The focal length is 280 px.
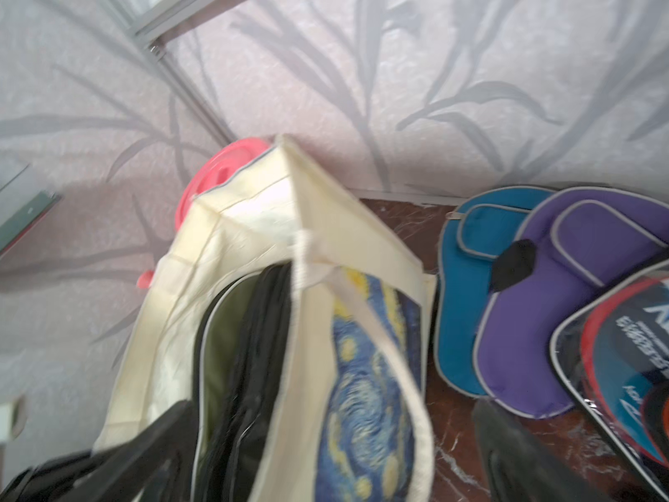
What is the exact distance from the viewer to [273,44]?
0.441 meters

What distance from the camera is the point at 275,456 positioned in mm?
154

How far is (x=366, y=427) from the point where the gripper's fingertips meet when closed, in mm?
151

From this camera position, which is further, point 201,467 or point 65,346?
point 65,346

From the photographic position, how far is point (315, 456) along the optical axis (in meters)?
0.184

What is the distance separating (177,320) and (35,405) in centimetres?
48.3

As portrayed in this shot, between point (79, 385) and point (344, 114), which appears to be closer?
point (344, 114)

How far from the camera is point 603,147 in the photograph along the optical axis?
1.133 feet

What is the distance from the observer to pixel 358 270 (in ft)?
0.848

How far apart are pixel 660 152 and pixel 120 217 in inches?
33.54

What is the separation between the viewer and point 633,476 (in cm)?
26.0

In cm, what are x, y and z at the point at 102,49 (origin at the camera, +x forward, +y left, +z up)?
(50.9, 42.4, 34.2)

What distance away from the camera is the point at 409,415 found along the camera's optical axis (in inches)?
9.74

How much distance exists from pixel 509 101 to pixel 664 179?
0.202 metres

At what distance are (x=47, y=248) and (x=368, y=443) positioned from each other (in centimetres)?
62.9

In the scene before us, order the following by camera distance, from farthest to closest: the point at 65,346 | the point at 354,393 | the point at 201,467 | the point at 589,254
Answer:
the point at 65,346 > the point at 589,254 > the point at 201,467 > the point at 354,393

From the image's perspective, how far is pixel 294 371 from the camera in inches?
6.75

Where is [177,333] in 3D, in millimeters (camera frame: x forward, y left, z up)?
(310, 175, -85)

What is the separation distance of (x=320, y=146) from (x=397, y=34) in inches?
10.37

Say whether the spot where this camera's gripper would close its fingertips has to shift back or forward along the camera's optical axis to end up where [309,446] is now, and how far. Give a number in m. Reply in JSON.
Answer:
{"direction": "forward", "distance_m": 0.085}

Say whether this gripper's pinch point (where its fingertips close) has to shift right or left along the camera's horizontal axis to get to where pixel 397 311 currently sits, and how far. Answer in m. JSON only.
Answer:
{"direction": "right", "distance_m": 0.064}

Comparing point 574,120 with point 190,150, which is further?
point 190,150

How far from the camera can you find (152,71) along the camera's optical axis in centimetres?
57.4

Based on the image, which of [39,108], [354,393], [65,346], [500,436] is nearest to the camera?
[500,436]

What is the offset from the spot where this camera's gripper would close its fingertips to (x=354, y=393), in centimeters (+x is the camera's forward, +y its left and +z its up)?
(12.7, -1.6, -5.4)

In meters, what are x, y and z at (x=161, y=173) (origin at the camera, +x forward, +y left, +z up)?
(0.621, 0.384, 0.159)

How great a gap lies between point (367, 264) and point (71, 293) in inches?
23.83
